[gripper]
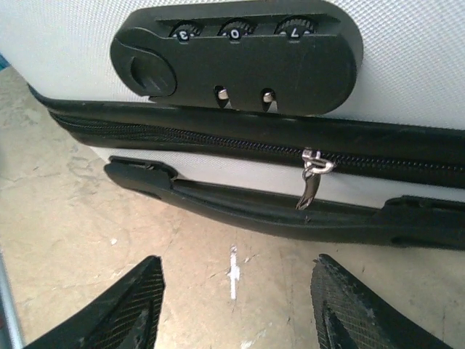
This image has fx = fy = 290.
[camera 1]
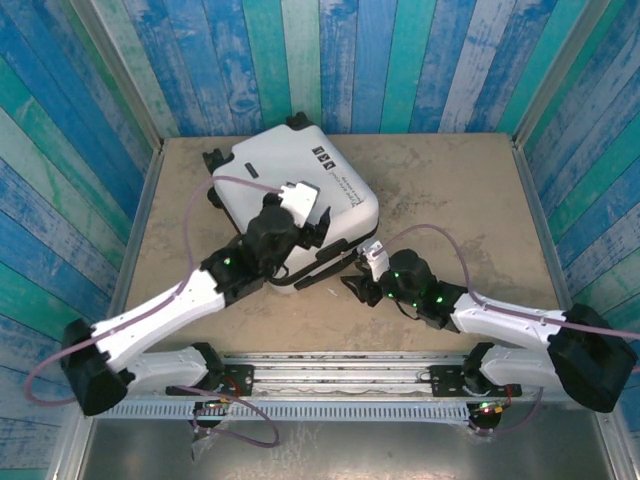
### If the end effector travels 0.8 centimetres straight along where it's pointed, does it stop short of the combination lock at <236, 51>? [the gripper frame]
yes

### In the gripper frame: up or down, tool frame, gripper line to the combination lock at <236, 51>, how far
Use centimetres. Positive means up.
6.6

